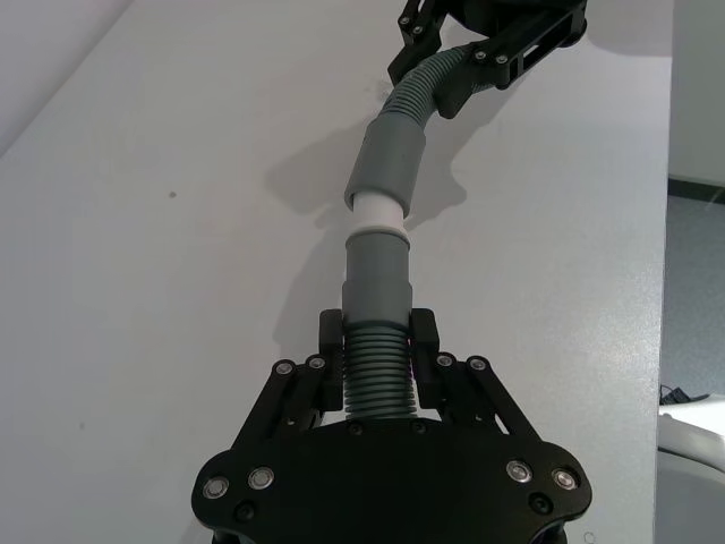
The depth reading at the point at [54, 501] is 24.0 centimeters.
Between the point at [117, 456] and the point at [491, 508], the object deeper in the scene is the point at [117, 456].
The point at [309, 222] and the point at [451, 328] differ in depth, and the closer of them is the point at [451, 328].
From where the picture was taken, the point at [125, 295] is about 30.1 centimeters away.
